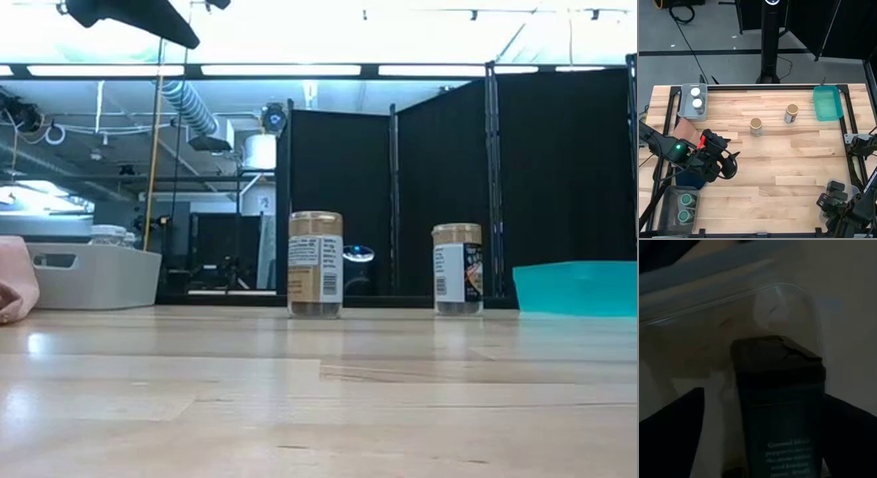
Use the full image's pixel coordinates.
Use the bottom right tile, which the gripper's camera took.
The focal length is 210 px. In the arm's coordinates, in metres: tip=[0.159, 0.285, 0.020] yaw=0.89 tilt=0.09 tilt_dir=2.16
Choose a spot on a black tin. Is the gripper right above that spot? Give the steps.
Black tin: pixel (782, 398)
Going straight down, the gripper lands at: (759, 396)
Error right in the image ≈ 0.006 m
Error up in the image ≈ 0.012 m
Image right, in the arm's axes = (cos(yaw), sin(yaw)) = (cos(0.89), sin(0.89)) = (0.629, 0.777)
Image up, in the arm's axes = (-sin(yaw), cos(yaw)) = (-0.777, 0.629)
Move = error right · image right + error up · image up = 0.006 · (0.629, 0.777) + 0.012 · (-0.777, 0.629) = (-0.006, 0.012) m
Goal = tip + move = (0.159, 0.285) + (-0.006, 0.012) = (0.153, 0.297) m
Length of the move = √((-0.006)² + 0.012²) = 0.013 m
Lined up (within 0.02 m)? 0.013 < 0.02, so yes
